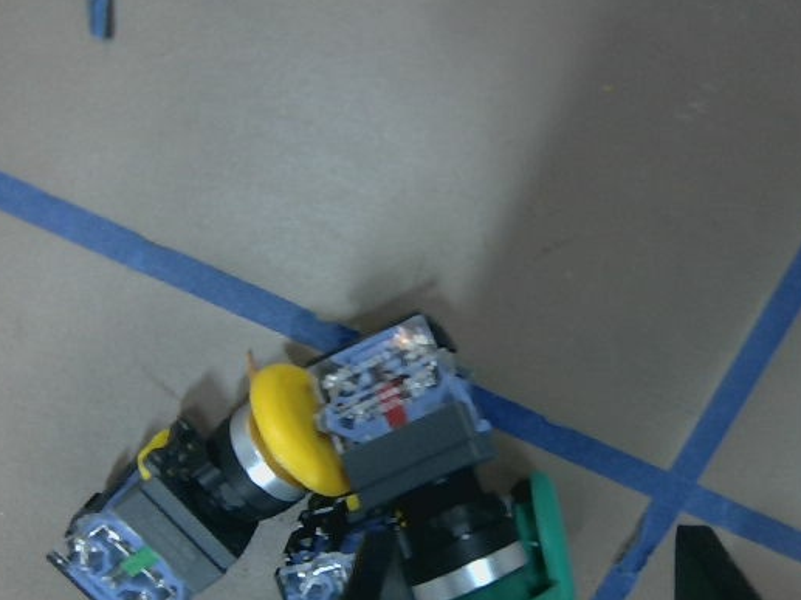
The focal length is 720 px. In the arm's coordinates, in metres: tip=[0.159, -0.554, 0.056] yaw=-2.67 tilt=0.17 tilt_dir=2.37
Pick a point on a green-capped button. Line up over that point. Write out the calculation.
Green-capped button: at (482, 574)
Spot straight below the gripper: (520, 500)
Error right in the picture ≈ -0.011 m
Error up in the picture ≈ -0.008 m
Picture right, in the arm's axes = (cos(yaw), sin(yaw)) = (cos(-2.67), sin(-2.67)) = (-0.891, -0.454)
Picture up, in the arm's axes = (-sin(yaw), cos(yaw)) = (0.454, -0.891)
Move = error right × picture right + error up × picture up = -0.011 × (-0.891, -0.454) + (-0.008) × (0.454, -0.891) = (0.006, 0.012) m
Goal = tip + move = (0.159, -0.554) + (0.006, 0.012) = (0.165, -0.542) m
Distance to move = √(0.006² + 0.012²) = 0.013 m
Lined up before the move (within 0.02 m)? 0.013 < 0.02, so yes
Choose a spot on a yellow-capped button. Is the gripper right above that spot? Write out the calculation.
Yellow-capped button: at (290, 428)
Spot straight below the gripper: (520, 500)
Error right in the picture ≈ -0.057 m
Error up in the picture ≈ 0.022 m
Picture right, in the arm's axes = (cos(yaw), sin(yaw)) = (cos(-2.67), sin(-2.67)) = (-0.891, -0.454)
Picture up, in the arm's axes = (-sin(yaw), cos(yaw)) = (0.454, -0.891)
Move = error right × picture right + error up × picture up = -0.057 × (-0.891, -0.454) + 0.022 × (0.454, -0.891) = (0.061, 0.006) m
Goal = tip + move = (0.159, -0.554) + (0.061, 0.006) = (0.220, -0.548) m
Distance to move = √(0.061² + 0.006²) = 0.061 m
Lined up (within 0.02 m)? 0.061 ≥ 0.02, so no
